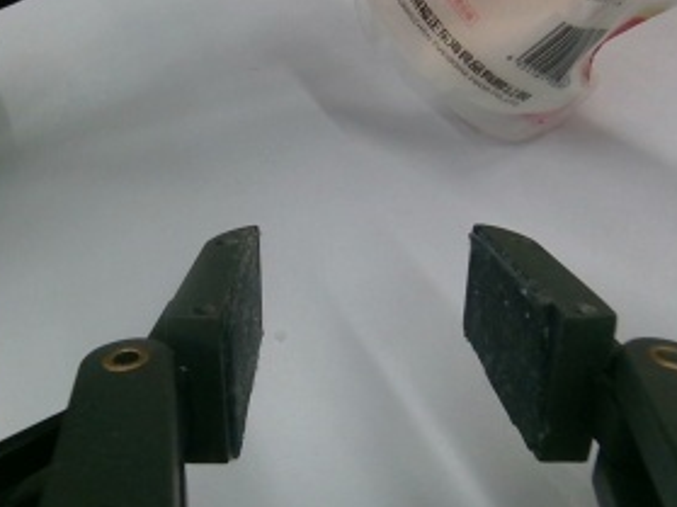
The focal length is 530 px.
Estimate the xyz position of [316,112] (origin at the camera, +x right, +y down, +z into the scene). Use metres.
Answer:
(-0.010, -0.064, 0.239)

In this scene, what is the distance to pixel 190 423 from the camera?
2.98 inches

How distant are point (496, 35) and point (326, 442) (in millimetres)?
135

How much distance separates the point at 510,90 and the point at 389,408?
0.11 meters

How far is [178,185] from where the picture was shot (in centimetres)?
22.6

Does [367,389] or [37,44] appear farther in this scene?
[37,44]

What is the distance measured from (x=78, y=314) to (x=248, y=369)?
134 millimetres

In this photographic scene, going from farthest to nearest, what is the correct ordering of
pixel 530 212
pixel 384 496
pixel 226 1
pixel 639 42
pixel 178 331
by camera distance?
pixel 226 1 → pixel 639 42 → pixel 530 212 → pixel 384 496 → pixel 178 331

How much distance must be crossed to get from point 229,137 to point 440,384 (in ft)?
0.48

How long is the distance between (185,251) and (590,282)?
145 mm

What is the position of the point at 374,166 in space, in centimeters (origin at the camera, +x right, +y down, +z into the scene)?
(1.5, -3.6, 21.4)

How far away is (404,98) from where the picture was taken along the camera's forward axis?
23.5cm

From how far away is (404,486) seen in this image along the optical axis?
14.6 centimetres

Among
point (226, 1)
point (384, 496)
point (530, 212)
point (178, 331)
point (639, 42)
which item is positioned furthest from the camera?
point (226, 1)

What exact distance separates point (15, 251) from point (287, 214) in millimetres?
120

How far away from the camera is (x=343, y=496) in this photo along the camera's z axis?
14.7cm

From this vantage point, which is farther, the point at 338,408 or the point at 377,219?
the point at 377,219

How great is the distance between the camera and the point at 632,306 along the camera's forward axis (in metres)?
0.16

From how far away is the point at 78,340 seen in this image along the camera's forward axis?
19.0cm

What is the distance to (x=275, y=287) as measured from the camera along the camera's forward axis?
0.19 m

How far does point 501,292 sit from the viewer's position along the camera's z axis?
9.2cm

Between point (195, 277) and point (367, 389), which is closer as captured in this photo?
point (195, 277)

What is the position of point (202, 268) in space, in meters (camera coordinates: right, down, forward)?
(-0.023, 0.002, 0.089)
